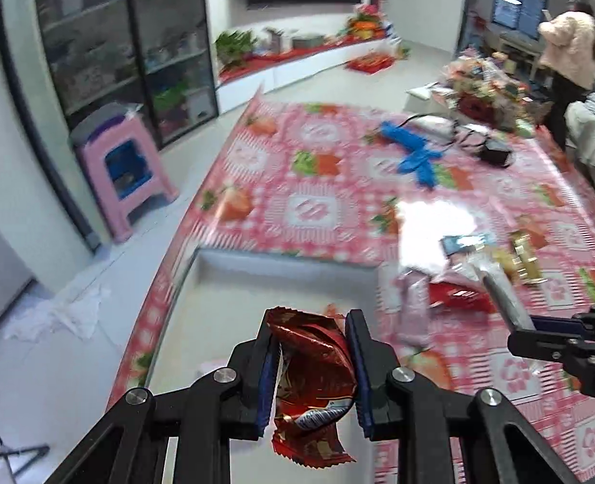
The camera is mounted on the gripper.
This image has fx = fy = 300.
Is the surface at (366, 74) or the surface at (397, 21) the nearer one? Return JSON.

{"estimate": "surface at (366, 74)"}

Estimate the distance that separates the surface at (400, 296) and the surface at (502, 116). (in m) Return JSON.

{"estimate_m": 1.29}

Is the surface at (502, 116) or is the surface at (490, 24) the farther one from the camera? Return JSON.

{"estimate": "surface at (490, 24)"}

From where this photo was taken, how far away is the surface at (485, 19), in m? Return JSON.

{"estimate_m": 3.73}

Does the surface at (252, 71) sit beyond the 0.9 m mark from the camera? Return JSON.

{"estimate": true}

how about the surface at (400, 296), is it farther than 0.14 m from the camera
Return JSON.

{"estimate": true}

how far away is the surface at (397, 21) from the surface at (490, 24)
(in m) Return JSON.

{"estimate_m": 2.33}

